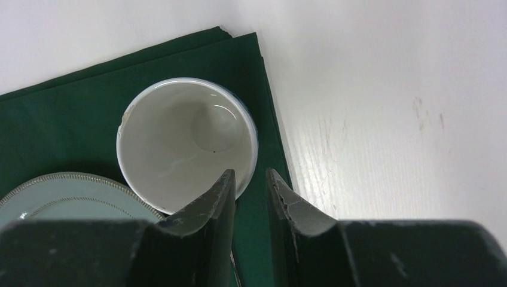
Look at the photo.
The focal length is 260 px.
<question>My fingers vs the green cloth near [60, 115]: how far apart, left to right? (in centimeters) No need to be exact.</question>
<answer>19 cm left</answer>
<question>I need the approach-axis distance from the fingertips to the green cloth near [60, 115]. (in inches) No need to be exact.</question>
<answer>approx. 4 in</answer>
